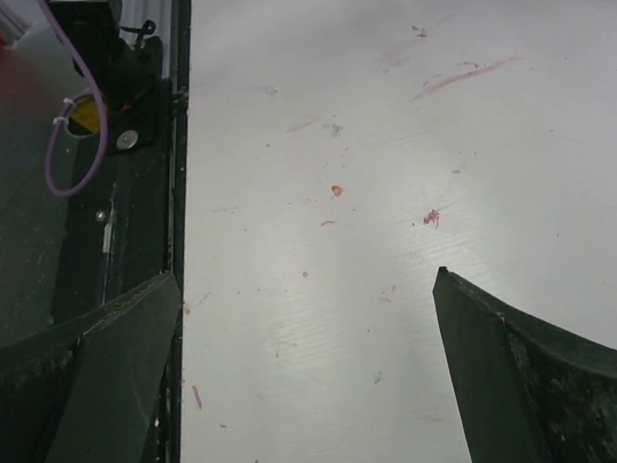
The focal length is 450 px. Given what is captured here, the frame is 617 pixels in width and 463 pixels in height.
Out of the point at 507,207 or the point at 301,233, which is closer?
the point at 507,207

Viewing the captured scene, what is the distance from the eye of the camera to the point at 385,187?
1.327ft

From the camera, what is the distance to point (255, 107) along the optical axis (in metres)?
0.508

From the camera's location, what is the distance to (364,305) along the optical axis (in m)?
0.359

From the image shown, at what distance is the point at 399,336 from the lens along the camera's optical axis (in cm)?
33.9

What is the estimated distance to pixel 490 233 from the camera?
354 mm

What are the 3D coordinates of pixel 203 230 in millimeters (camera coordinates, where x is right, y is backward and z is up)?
(-102, -447, 1)

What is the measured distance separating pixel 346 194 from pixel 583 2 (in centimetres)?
31.1

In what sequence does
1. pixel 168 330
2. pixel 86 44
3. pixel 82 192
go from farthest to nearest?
1. pixel 82 192
2. pixel 86 44
3. pixel 168 330

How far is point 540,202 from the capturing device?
0.353m

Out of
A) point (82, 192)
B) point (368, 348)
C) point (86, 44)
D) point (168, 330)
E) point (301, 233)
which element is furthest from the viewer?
point (82, 192)

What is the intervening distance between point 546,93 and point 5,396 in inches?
17.62

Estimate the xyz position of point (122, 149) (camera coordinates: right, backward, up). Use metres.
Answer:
(-0.218, -0.532, 0.096)

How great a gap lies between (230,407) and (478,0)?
1.572ft

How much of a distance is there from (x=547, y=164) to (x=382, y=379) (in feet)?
0.729

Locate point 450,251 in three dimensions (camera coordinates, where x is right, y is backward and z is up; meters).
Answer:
(0.114, -0.358, -0.016)

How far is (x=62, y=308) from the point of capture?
452mm

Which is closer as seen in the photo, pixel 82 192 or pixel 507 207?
pixel 507 207

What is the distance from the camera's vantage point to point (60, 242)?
0.498 meters

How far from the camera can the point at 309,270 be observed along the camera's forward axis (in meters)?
0.389

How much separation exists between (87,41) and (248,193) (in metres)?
0.243

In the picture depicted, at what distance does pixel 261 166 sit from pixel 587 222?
29.7 cm

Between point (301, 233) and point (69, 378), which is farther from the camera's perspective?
point (301, 233)
